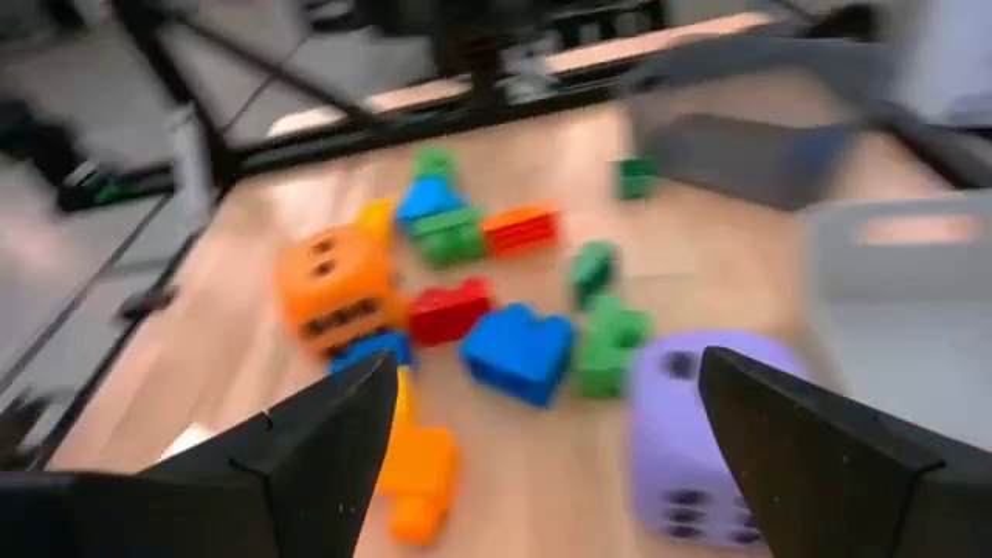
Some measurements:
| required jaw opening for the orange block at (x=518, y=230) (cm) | 3.7 |
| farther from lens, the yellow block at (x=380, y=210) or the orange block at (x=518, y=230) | yellow block |
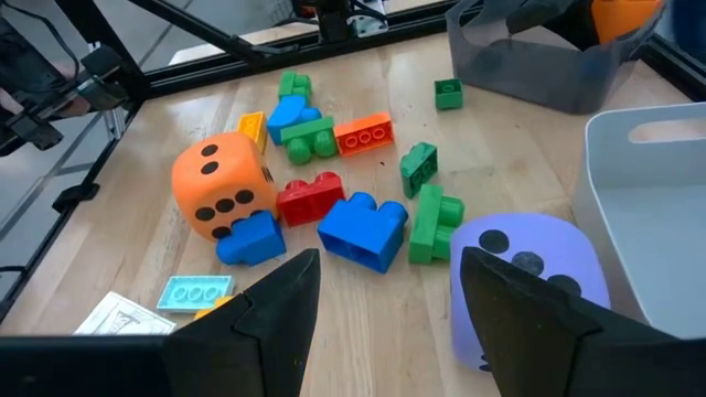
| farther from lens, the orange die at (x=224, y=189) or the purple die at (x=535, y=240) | orange die |
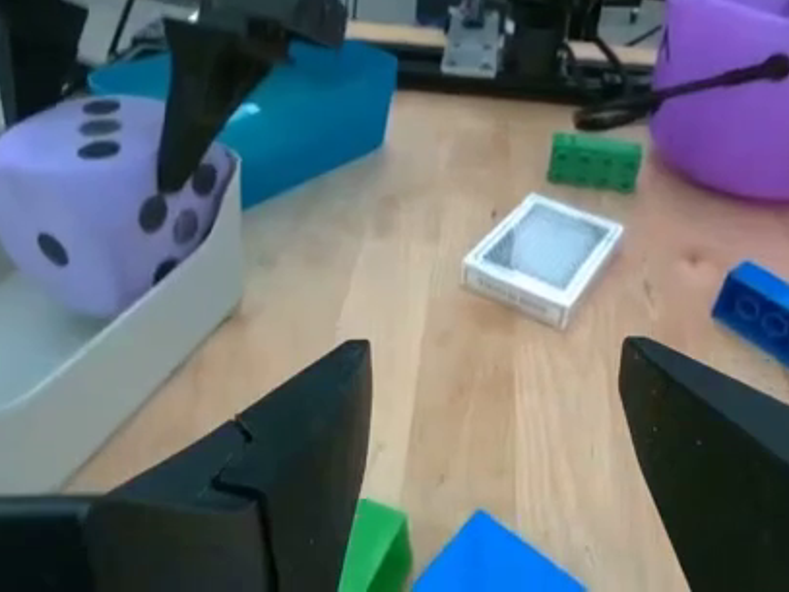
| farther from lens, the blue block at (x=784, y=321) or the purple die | blue block |
